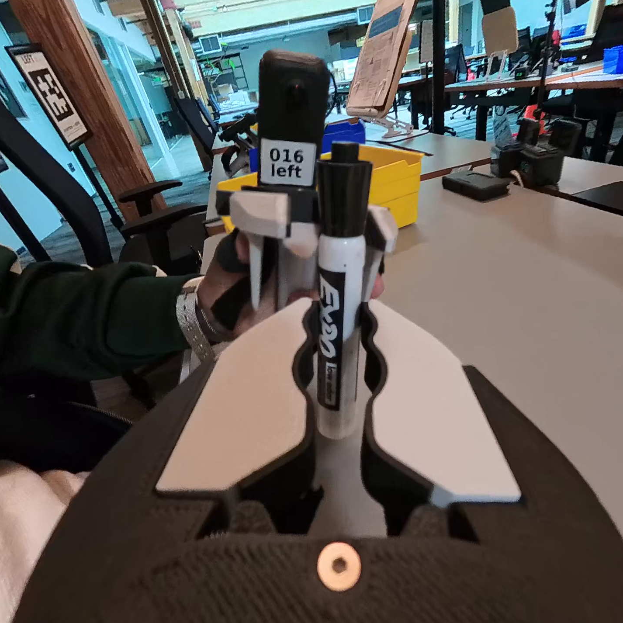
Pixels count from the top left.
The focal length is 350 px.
Q1. Given the surface at (x=339, y=451) and the surface at (x=367, y=239), return the one farther from the camera. Tell me briefly.
A1. The surface at (x=339, y=451), I'd say.

Q2. Compute the depth of the surface at (x=512, y=332) in camera coordinates. Tell me briefly.
A2. The depth is 0.309 meters.

Q3. Now find how far the surface at (x=339, y=451) is from the surface at (x=589, y=339). Tell me briefly.
A3. Roughly 0.233 meters in a straight line.

Q4. What's the 3D distance the surface at (x=367, y=239) to the surface at (x=512, y=332)? Tell me briefly.
A4. That's roughly 0.229 meters.

Q5. For this image, determine the depth of the surface at (x=589, y=339). Tell me briefly.
A5. About 0.280 meters from the camera.

Q6. Less than 0.81 meters between the lens and the surface at (x=47, y=326)? True or false?
A6. True.

Q7. 0.6 meters: is the surface at (x=511, y=335) farther than that from the camera? True or false?
A7. False.

